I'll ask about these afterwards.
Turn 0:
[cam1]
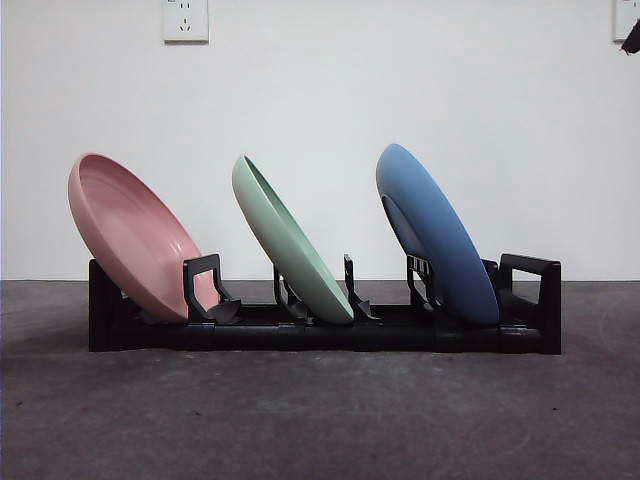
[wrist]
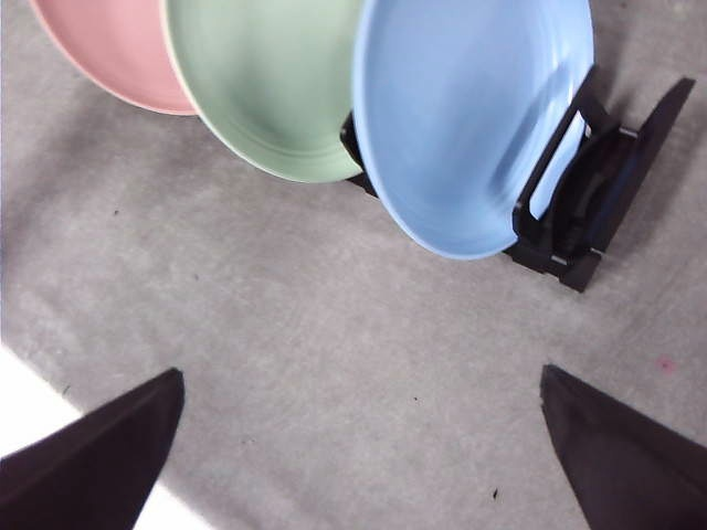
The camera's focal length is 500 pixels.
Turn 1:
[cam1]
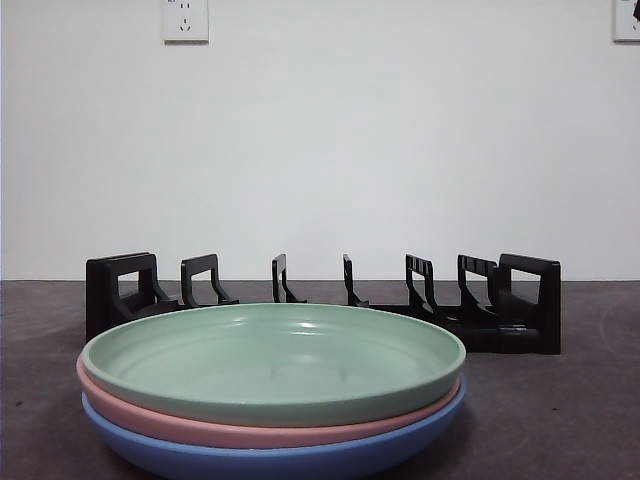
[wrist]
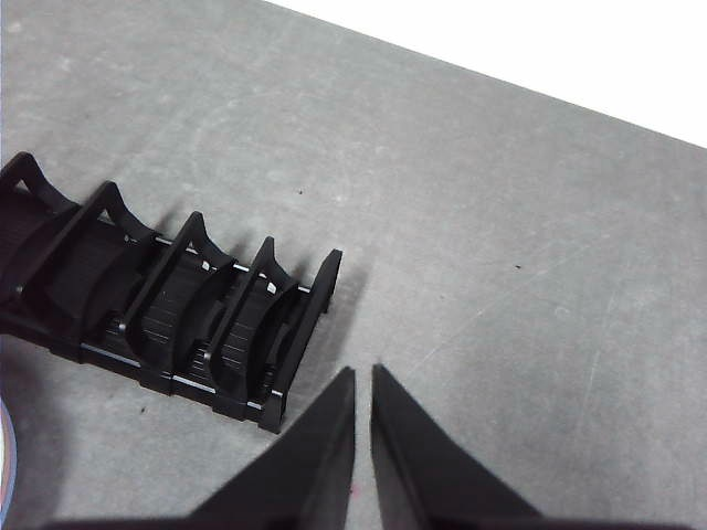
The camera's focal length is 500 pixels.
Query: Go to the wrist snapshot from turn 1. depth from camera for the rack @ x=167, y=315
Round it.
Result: ~0.38 m
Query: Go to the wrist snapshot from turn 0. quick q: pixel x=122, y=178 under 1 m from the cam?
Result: Yes
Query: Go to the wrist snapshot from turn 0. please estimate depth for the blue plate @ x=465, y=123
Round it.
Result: ~0.31 m
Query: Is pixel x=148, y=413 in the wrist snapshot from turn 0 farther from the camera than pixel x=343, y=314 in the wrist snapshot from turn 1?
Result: No
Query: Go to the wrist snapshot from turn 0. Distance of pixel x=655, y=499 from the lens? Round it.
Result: ~0.08 m
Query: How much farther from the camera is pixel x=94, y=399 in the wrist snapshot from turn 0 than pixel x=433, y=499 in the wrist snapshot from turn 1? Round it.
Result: 0.34 m
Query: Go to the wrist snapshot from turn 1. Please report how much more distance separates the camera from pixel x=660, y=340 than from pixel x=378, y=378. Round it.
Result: ~0.36 m
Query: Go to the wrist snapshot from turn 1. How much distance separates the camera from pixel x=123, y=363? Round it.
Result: ~0.35 m
